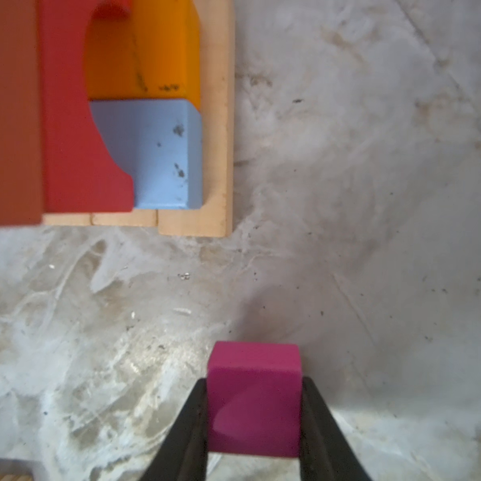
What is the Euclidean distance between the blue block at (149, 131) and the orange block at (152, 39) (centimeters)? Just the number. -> 2
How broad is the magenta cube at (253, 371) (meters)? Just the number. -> 0.03
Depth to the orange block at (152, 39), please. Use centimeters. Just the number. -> 7
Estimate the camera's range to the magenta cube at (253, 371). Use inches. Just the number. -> 3
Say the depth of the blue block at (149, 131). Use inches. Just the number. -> 3
